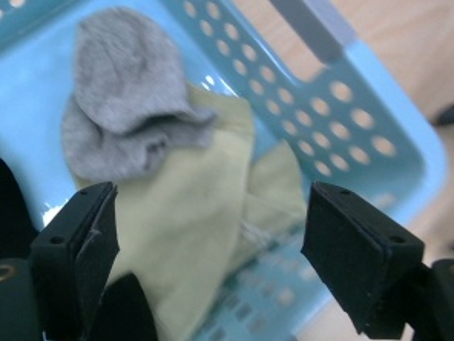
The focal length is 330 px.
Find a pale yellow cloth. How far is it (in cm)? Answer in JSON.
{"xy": [184, 208], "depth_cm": 18.4}
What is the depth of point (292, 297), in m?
0.128
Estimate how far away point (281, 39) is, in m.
0.220
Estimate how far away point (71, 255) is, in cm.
6.7
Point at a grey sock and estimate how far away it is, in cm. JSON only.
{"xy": [131, 117], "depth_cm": 16.3}
